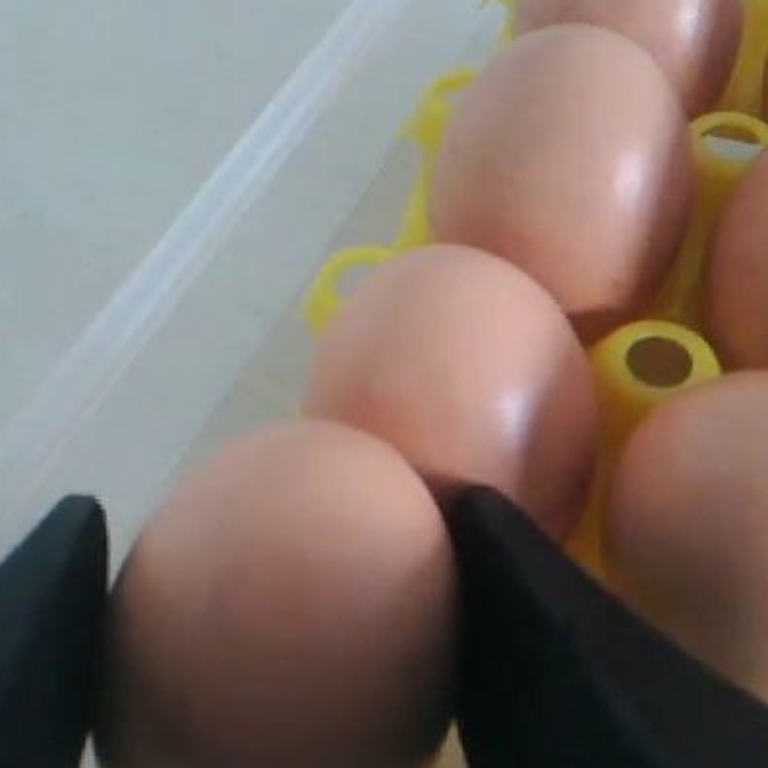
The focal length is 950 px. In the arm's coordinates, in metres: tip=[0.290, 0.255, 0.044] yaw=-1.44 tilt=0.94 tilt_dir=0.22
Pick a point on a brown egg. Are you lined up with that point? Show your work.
Brown egg: at (281, 639)
Where the gripper would land if it went straight down: (288, 561)
Error right in the picture ≈ 0.002 m
Error up in the picture ≈ -0.015 m
Picture right, in the arm's axes = (cos(yaw), sin(yaw)) = (cos(-1.44), sin(-1.44)) = (0.130, -0.991)
Picture up, in the arm's axes = (-sin(yaw), cos(yaw)) = (0.991, 0.130)
Move = error right × picture right + error up × picture up = 0.002 × (0.130, -0.991) + (-0.015) × (0.991, 0.130) = (-0.015, -0.004) m
Goal = tip + move = (0.290, 0.255) + (-0.015, -0.004) = (0.275, 0.251) m
Distance to move = √((-0.015)² + (-0.004)²) = 0.016 m
Lined up (within 0.02 m)? 0.016 < 0.02, so yes
